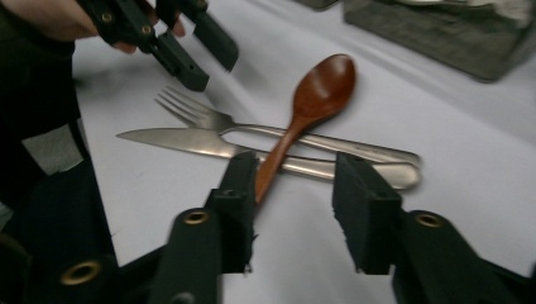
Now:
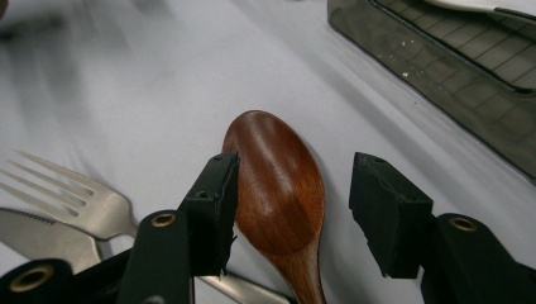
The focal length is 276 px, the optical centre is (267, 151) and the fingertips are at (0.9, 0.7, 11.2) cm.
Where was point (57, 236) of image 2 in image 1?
[191, 134]
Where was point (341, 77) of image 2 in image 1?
[356, 46]
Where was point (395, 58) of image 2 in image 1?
[388, 30]
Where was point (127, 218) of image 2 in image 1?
[231, 123]
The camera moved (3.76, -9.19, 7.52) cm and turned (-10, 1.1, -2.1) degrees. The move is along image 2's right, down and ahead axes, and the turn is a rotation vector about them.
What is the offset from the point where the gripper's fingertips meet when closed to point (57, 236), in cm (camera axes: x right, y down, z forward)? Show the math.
In image 1: (191, 134)
Lens distortion: small
With the camera's turn undone = (191, 134) rotated by (10, -1.1, 2.1) degrees = (185, 81)
Parallax in y = 81 - 236 = -155 px
Pixels from centre = 81 - 151 = -70 px
Depth = (focal length · move down - pixels from centre · move ahead) / parallax = (276 · (-9.19) - (-70) · 7.52) / (-155) = (-2536.44 - (-526.4)) / (-155) = -2010.04 / (-155) = 13.0 cm
Right of the camera = (x - centre x) · depth / focal length = (57 - 267) · 13.0 / 276 = -9.9 cm
Down from the camera = (y - centre y) · depth / focal length = (236 - 151) · 13.0 / 276 = 4.0 cm
From the fingertips = (right, down, depth) - fingertips = (-9.9, 4.0, 13.0) - (0.9, 0.7, 11.2) = (-10.8, 3.3, 1.8) cm
Between the fingers? no
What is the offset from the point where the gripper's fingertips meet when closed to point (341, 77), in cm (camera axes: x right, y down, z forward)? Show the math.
In image 1: (356, 46)
Lens distortion: small
With the camera's turn undone = (356, 46) rotated by (10, -1.1, 2.1) degrees = (363, -9)
Parallax in y = -9 - 77 = -86 px
Pixels from centre = -9 - 151 = -160 px
Depth = (focal length · move down - pixels from centre · move ahead) / parallax = (276 · (-9.19) - (-160) · 7.52) / (-86) = (-2536.44 - (-1203.2)) / (-86) = -1333.24 / (-86) = 15.5 cm
Right of the camera = (x - centre x) · depth / focal length = (341 - 267) · 15.5 / 276 = 4.2 cm
Down from the camera = (y - centre y) · depth / focal length = (77 - 151) · 15.5 / 276 = -4.2 cm
From the fingertips = (right, down, depth) - fingertips = (4.2, -4.2, 15.5) - (0.9, 0.7, 11.2) = (3.3, -4.9, 4.3) cm
Between the fingers? no
